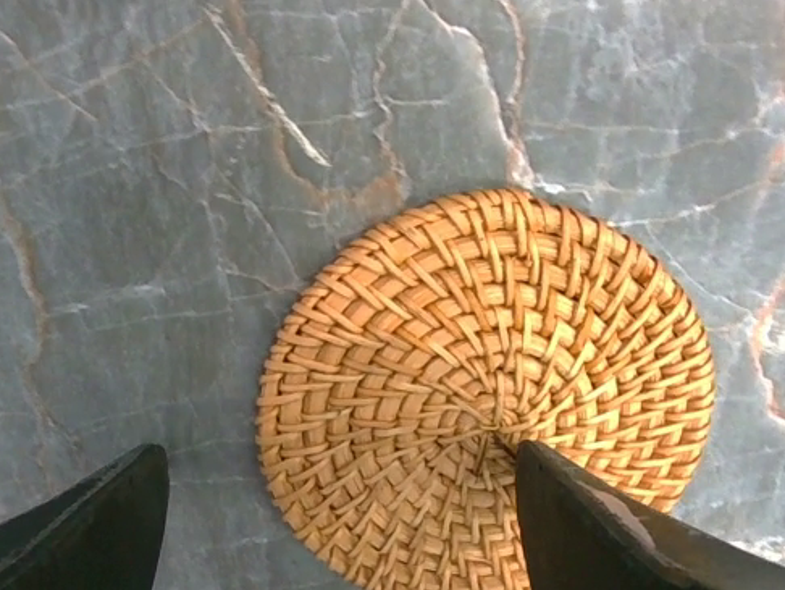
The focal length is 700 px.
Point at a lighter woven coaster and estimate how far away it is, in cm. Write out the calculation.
Position in the image: (485, 395)
Edge pixels: (289, 525), (665, 271)
Apparent size = √((665 - 289)² + (525 - 271)²) = 454 px
Physical size ≈ 9.7 cm
Depth = focal length × physical size / apparent size = 700 × 9.7 / 454 = 15.0 cm
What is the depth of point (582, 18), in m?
0.12
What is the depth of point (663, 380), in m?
0.15
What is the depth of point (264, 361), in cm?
14.7
